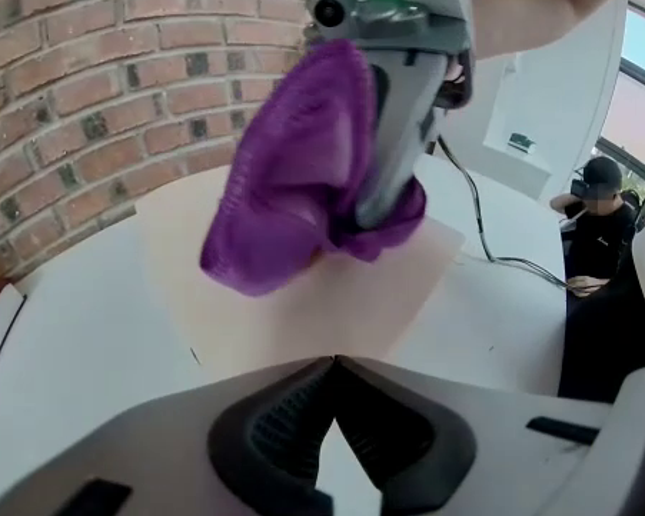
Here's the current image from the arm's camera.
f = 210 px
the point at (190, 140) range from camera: 36.2 cm
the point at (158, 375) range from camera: 15.3 cm
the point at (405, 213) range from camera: 12.8 cm
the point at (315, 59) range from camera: 6.7 cm
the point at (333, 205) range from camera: 10.7 cm
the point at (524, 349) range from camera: 16.4 cm
